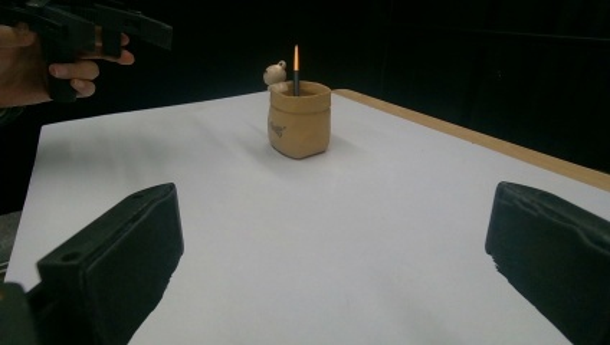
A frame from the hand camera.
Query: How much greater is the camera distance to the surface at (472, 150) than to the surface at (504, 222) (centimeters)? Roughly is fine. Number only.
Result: 33
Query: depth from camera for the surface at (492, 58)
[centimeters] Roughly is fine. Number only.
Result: 117
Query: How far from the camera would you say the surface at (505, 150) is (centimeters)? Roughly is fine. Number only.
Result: 44
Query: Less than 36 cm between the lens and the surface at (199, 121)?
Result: No
